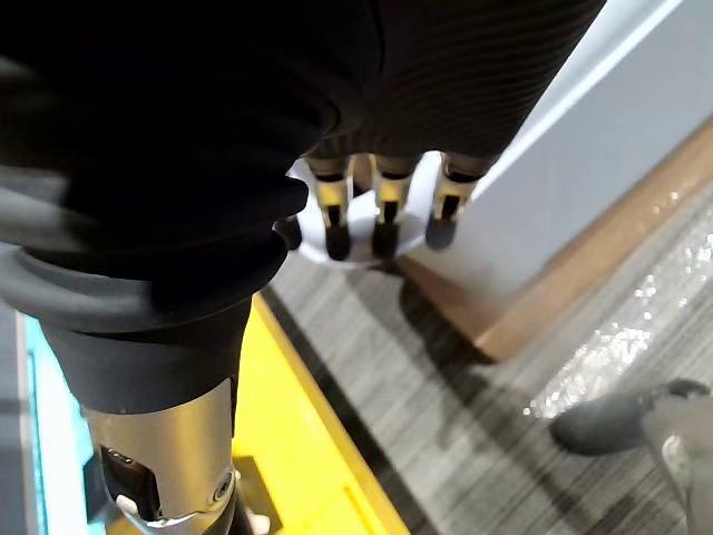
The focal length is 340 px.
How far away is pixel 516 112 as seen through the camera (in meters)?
0.074

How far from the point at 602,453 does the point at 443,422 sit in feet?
0.743

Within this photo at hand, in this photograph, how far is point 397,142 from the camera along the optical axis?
83 mm

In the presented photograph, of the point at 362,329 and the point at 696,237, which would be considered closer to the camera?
the point at 696,237

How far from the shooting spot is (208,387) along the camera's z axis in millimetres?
78

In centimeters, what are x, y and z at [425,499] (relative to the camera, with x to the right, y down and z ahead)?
(12.7, 37.4, 57.8)

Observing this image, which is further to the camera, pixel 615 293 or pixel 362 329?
pixel 362 329

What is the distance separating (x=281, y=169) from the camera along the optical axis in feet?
0.201

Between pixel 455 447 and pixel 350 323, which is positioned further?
pixel 350 323

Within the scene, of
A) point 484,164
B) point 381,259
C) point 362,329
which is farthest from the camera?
point 362,329

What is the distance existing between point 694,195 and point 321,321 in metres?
0.691

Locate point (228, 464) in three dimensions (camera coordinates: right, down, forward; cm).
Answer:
(-3.6, 5.5, 10.2)

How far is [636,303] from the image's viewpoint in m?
0.510

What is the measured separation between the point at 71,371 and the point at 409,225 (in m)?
0.106

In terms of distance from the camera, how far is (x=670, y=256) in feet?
1.651

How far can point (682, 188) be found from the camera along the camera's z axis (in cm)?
50.9

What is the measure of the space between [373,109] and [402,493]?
67.3 cm

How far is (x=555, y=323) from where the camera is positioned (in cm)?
55.6

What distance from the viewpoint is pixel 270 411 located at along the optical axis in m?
0.565

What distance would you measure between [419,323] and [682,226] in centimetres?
43.1

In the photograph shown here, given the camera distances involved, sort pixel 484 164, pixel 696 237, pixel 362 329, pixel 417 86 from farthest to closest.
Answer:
pixel 362 329, pixel 696 237, pixel 484 164, pixel 417 86

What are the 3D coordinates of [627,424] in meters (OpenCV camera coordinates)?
(0.392, 0.203, 0.478)

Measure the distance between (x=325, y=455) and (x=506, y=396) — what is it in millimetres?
309
